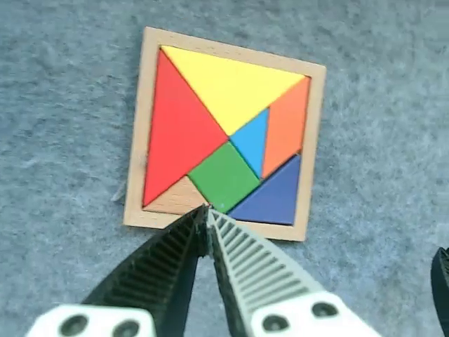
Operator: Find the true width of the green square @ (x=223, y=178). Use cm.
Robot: About 3.4 centimeters across.
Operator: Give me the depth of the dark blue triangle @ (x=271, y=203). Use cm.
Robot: About 21.3 centimeters.
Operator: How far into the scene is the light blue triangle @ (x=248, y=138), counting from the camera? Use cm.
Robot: Around 20.6 centimeters.
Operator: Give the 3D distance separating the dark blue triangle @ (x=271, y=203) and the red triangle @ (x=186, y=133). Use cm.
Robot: ~7.3 centimeters
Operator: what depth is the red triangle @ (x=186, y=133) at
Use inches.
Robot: 7.8 inches from the camera.
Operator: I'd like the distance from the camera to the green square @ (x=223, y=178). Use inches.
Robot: Close to 8.0 inches.
